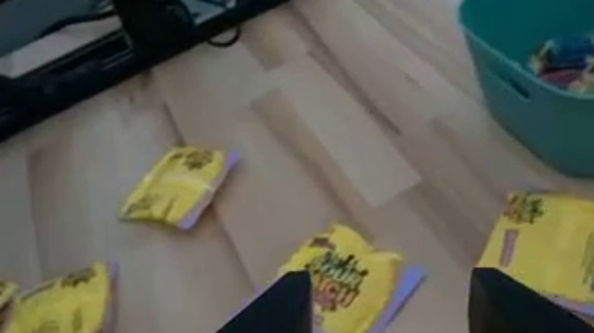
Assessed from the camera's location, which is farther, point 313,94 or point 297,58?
point 297,58

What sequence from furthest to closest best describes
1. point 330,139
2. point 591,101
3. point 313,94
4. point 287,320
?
point 313,94 > point 330,139 > point 591,101 > point 287,320

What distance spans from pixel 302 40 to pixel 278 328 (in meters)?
0.522

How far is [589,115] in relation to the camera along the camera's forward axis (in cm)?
32.6

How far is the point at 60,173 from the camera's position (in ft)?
1.780

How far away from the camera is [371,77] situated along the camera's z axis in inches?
20.09

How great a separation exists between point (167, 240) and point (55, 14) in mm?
587

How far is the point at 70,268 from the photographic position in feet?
1.485

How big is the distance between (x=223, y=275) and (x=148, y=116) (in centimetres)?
21.8

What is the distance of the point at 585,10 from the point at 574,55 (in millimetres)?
41

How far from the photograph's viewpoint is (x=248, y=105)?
53.3 centimetres

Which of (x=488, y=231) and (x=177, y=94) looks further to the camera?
(x=177, y=94)

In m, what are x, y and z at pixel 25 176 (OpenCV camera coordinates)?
(-0.243, 0.010, 0.554)

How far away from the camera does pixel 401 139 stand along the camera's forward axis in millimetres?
447

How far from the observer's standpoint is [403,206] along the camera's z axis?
1.315 ft

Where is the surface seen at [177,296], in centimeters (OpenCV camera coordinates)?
(-7.9, 8.6, 40.3)

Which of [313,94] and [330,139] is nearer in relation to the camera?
[330,139]

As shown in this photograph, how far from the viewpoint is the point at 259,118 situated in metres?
0.515

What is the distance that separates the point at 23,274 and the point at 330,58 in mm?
307

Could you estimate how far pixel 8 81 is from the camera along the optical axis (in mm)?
594

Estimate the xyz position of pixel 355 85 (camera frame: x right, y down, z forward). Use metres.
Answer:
(0.049, -0.067, 0.509)

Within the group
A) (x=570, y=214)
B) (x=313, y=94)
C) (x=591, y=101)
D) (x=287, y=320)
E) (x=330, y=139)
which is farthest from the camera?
(x=313, y=94)

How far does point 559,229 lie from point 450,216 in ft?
0.222
